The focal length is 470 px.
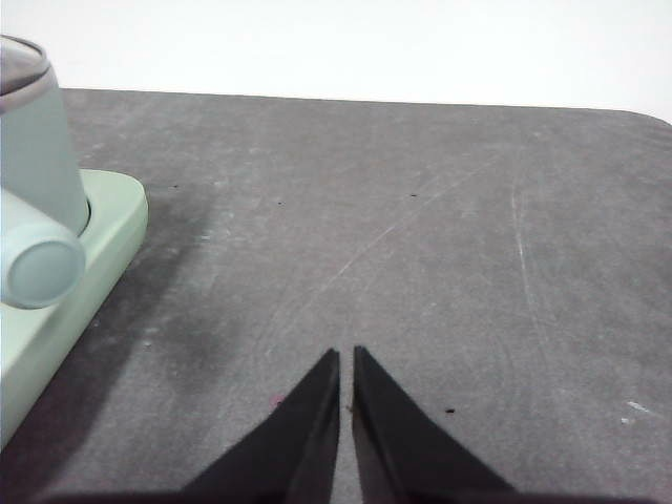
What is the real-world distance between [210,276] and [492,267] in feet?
0.675

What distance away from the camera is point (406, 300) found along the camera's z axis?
31.8 centimetres

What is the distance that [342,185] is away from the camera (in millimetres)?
457

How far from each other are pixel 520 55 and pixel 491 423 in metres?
0.553

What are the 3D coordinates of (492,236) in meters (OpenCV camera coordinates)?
(0.122, -0.011, 0.389)

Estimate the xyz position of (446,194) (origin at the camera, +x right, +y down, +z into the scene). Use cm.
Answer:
(9.7, -5.3, 44.7)

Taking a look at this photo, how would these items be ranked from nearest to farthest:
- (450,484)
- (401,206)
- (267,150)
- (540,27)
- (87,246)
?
(450,484)
(87,246)
(401,206)
(267,150)
(540,27)

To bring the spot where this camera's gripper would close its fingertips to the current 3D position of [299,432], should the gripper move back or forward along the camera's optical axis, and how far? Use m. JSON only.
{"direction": "back", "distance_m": 0.042}

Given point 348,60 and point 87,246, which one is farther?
point 348,60

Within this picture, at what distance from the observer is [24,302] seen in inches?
6.25

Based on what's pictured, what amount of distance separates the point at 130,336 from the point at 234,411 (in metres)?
0.087

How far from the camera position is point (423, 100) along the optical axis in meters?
0.676

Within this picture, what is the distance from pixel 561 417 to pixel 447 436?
0.199 meters

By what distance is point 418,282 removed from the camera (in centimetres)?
33.5

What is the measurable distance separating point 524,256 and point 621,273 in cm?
6.8

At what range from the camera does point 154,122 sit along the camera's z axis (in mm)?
575

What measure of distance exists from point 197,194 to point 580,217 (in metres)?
0.341

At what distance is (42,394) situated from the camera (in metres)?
0.245

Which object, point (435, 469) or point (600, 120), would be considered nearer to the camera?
point (435, 469)

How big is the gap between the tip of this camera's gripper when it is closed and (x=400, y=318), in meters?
0.184

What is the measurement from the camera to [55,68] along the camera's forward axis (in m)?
0.669

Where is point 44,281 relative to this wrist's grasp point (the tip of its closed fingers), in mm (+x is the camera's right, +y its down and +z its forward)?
(-102, -19, 37)

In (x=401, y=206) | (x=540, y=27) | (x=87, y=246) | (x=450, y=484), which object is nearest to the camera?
(x=450, y=484)

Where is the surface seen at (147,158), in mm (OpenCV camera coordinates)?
(-203, -96, 490)

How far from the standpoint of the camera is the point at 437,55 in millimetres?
643

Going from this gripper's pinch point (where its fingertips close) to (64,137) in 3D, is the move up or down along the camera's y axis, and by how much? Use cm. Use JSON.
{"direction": "up", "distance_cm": 9.1}

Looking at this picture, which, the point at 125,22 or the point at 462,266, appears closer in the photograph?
the point at 462,266
